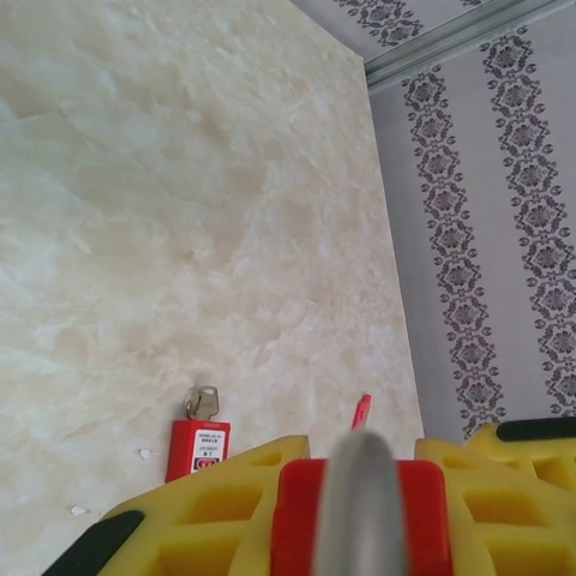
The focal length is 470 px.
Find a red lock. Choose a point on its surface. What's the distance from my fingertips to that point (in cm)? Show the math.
Where the fingertips would meet: at (362, 464), depth ≈ 9.4 cm
Red lock: at (199, 438), depth ≈ 33.6 cm
Ahead = object depth - fingertip depth = 33.6 - 9.4 = 24.2 cm
Right of the fingertips ≈ -11.4 cm
Down from the fingertips ≈ 7.1 cm
Total distance = √(ahead² + right² + down²) = √(24.2² + (-11.4)² + 7.1²) = 27.7 cm
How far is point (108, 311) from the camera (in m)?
0.318
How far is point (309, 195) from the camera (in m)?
0.548
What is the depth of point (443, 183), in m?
0.738
